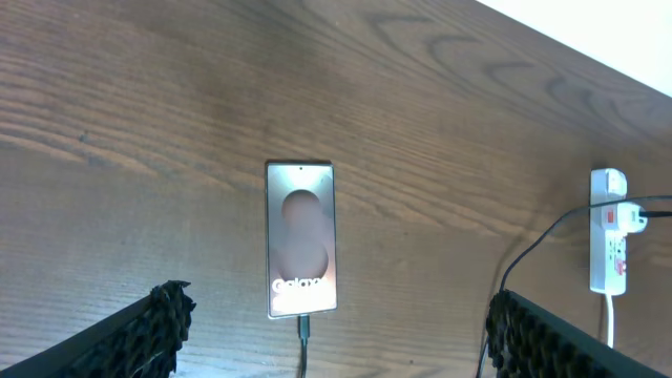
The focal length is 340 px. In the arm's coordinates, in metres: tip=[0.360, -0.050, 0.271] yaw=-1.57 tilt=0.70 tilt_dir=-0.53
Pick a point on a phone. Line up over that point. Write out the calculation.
Phone: pixel (299, 180)
Going straight down, the gripper lands at: (229, 255)
Gap right in the picture: about 0.069 m
Gap up in the picture: about 0.081 m
Picture right, in the arm's axes = (cos(yaw), sin(yaw)) = (cos(-1.57), sin(-1.57)) = (0.001, -1.000)
Picture up, in the arm's axes = (-sin(yaw), cos(yaw)) = (1.000, 0.001)
Move = gap right * picture right + gap up * picture up = 0.069 * (0.001, -1.000) + 0.081 * (1.000, 0.001) = (0.081, -0.069) m
Goal = tip + move = (0.360, -0.050) + (0.081, -0.069) = (0.441, -0.119) m
Distance to move = sqrt(0.081^2 + (-0.069)^2) = 0.106 m
Lined up already (within 0.02 m)? 0.106 >= 0.02, so no
